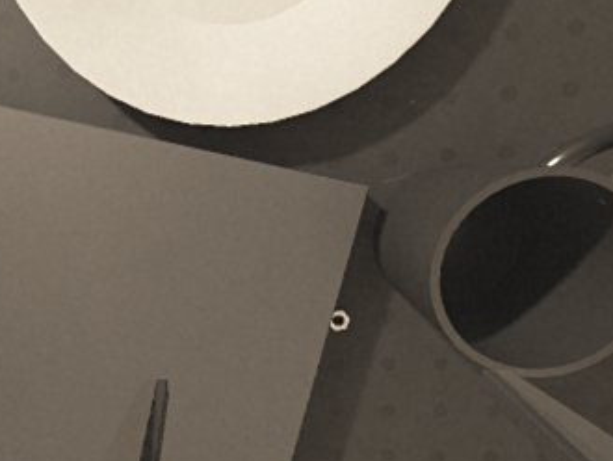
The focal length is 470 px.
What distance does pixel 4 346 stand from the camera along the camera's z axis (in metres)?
0.207

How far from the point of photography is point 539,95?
0.247 m

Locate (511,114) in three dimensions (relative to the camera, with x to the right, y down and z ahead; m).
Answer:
(0.090, -0.053, 0.246)

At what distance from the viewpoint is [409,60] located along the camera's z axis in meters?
0.237

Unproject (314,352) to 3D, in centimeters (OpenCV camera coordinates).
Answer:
(0.1, 5.8, 22.4)

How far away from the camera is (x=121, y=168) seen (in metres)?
0.202

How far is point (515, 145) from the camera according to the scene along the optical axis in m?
0.249

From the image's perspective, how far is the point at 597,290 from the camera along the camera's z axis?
197mm

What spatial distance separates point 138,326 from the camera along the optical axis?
0.213m

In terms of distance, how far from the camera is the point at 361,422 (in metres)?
0.261
